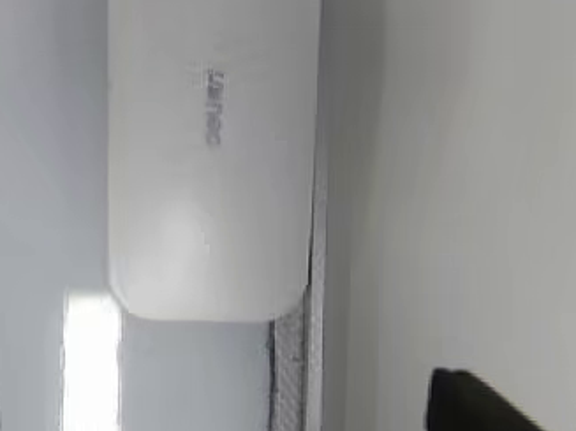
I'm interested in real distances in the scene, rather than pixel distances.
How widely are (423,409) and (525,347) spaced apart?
4.3 centimetres

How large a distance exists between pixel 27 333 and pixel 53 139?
0.223ft

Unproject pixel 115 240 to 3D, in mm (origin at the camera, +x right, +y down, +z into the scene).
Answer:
(-58, 8, 286)

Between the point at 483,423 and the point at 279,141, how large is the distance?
0.199 metres

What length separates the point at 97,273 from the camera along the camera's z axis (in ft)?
0.968

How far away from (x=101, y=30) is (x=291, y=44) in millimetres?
64

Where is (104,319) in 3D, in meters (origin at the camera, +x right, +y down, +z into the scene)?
(-0.064, 0.036, 0.297)

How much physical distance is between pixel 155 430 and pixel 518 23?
0.625 feet

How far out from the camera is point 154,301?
287 millimetres

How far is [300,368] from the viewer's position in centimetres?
30.7

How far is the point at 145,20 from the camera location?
11.17 inches

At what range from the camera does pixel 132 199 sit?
29.0cm

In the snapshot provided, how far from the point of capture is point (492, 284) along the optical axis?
1.048 ft

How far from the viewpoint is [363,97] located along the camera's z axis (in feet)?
1.004

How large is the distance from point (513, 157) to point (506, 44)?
39 mm

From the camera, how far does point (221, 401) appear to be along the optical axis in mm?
306

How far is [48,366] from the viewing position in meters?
0.296

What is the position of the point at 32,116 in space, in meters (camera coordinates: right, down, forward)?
(-0.086, -0.033, 0.288)
